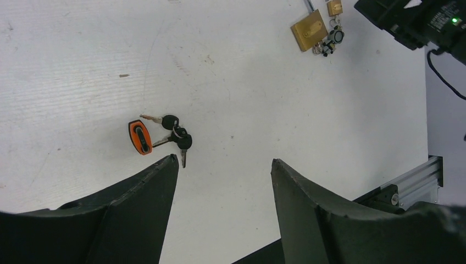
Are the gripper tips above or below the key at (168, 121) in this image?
below
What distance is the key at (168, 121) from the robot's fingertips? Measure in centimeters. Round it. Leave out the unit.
22
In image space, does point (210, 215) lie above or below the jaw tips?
below
